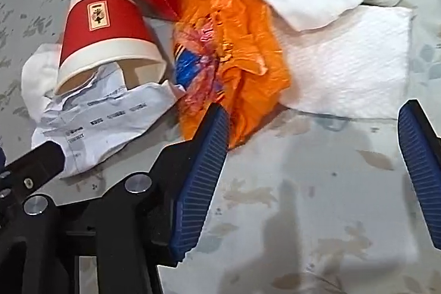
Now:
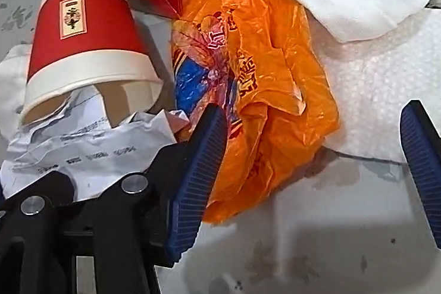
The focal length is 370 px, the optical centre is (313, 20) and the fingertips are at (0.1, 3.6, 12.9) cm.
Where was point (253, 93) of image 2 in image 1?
[230, 61]
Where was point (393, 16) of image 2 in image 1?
[334, 10]
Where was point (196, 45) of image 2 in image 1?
[191, 39]
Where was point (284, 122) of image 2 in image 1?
[252, 82]
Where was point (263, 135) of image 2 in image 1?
[237, 93]
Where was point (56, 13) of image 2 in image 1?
[84, 13]
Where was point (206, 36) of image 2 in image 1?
[199, 32]
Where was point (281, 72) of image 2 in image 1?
[251, 48]
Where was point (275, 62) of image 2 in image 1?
[247, 42]
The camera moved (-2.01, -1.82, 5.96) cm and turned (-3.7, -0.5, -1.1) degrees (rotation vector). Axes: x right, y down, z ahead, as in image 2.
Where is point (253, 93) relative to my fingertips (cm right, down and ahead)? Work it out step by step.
Same point in image 1: (230, 61)
Lens distortion: small
With the camera's turn undone = (230, 61) rotated by (3.7, 0.5, 1.1) degrees = (233, 35)
Parallax in y = 35 - 93 = -58 px
Pixels from centre = 35 - 20 = 15 px
Depth = (focal length * move down - pixels from centre * move ahead) / parallax = (370 * (-1.82) - 15 * 5.96) / (-58) = (-673.4 - 89.4) / (-58) = -762.8 / (-58) = 13.2 cm
Right of the camera = (x - centre x) * depth / focal length = (253 - 313) * 13.2 / 370 = -2.1 cm
Down from the camera = (y - centre y) * depth / focal length = (93 - 20) * 13.2 / 370 = 2.6 cm
From the fingertips = (right, down, depth) - fingertips = (-2.1, 2.6, 13.2) - (0.1, 3.6, 12.9) = (-2.2, -1.0, 0.3) cm
Would the fingertips close on that exact spot? maybe
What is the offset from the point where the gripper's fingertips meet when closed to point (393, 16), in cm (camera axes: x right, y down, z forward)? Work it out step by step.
Same point in image 1: (334, 10)
Lens distortion: small
With the camera's turn undone = (334, 10) rotated by (3.7, 0.5, 1.1) degrees = (338, -14)
Parallax in x = 338 - 393 = -55 px
Pixels from centre = 338 - 313 = 25 px
Depth = (focal length * move right - pixels from centre * move ahead) / parallax = (370 * (-2.01) - 25 * 5.96) / (-55) = (-743.7 - 149) / (-55) = -892.7 / (-55) = 16.2 cm
Right of the camera = (x - centre x) * depth / focal length = (393 - 313) * 16.2 / 370 = 3.5 cm
Down from the camera = (y - centre y) * depth / focal length = (16 - 20) * 16.2 / 370 = -0.2 cm
From the fingertips = (right, down, depth) - fingertips = (3.5, -0.2, 16.2) - (0.1, 3.6, 12.9) = (3.4, -3.8, 3.3) cm
Would the fingertips close on that exact spot? no
